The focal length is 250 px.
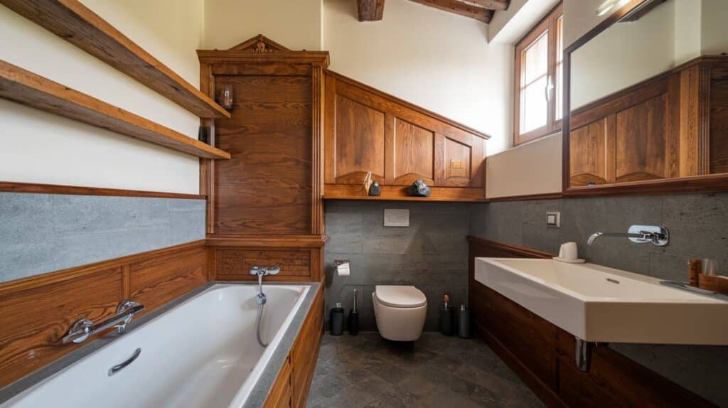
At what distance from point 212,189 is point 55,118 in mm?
1032

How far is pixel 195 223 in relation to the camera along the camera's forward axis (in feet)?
6.20

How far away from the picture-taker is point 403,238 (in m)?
2.35

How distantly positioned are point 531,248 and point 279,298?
1786 mm

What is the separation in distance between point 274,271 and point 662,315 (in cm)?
194

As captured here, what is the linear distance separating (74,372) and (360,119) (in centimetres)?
216

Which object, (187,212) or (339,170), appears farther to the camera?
(339,170)

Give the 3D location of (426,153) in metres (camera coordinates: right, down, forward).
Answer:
(0.57, -0.46, 2.28)

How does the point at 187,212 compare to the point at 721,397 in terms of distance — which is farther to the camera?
the point at 187,212

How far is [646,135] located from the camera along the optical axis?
107 centimetres

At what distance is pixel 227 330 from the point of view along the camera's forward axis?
5.61 ft

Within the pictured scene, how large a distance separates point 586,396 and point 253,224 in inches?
92.2

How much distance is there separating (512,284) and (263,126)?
202 centimetres

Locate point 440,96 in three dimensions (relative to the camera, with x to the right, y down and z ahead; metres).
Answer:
(0.71, -1.01, 2.34)

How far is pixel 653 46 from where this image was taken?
1.05 metres

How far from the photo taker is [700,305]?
72cm

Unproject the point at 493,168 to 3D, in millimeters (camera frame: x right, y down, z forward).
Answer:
(1130, -314, 2191)

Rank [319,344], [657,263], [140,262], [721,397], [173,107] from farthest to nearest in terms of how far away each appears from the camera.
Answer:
[319,344] → [173,107] → [140,262] → [657,263] → [721,397]

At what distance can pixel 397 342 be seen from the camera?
6.93 ft

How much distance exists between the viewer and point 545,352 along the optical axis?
5.02ft

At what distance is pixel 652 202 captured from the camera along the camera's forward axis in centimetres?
103

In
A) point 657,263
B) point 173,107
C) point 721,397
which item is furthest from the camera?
point 173,107

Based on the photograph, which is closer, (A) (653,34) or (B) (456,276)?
(A) (653,34)
